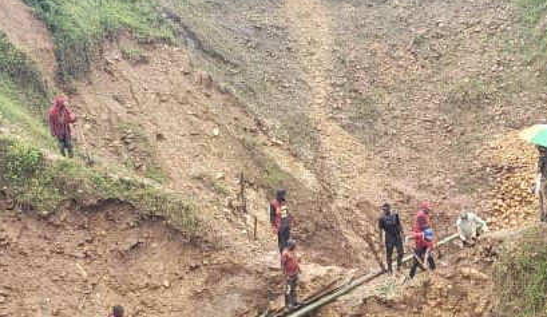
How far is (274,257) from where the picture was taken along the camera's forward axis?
1453cm

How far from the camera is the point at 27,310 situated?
1203 centimetres

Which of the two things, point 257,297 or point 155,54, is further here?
point 155,54

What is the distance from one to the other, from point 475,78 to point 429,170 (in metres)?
3.88

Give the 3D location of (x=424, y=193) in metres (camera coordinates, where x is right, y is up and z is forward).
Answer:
(3.99, -0.91, 19.84)

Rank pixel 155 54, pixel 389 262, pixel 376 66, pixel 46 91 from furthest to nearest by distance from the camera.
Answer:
pixel 376 66
pixel 155 54
pixel 46 91
pixel 389 262

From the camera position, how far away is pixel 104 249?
1352cm

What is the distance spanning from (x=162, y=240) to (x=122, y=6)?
9923 mm

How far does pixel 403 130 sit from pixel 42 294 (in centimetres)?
1281

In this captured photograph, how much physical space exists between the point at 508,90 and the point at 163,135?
1022 centimetres

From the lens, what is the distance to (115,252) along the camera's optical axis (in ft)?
44.5

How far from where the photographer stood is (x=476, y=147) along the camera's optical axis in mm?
20640

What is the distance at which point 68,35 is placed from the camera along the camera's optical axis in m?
19.0

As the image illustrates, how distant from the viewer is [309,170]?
20107mm

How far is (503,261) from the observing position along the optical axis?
11514 mm

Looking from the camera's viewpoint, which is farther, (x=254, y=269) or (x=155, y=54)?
(x=155, y=54)

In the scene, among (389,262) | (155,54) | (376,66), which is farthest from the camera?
(376,66)

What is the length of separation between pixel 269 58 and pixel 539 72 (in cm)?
846

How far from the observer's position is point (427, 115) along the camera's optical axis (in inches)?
889

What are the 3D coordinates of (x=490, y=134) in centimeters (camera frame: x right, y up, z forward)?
(605, 68, 2086)

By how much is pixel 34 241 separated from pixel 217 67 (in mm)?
10767

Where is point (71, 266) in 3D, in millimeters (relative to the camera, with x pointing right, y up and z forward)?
(-3323, -1813, 13053)

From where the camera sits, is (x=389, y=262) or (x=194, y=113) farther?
(x=194, y=113)
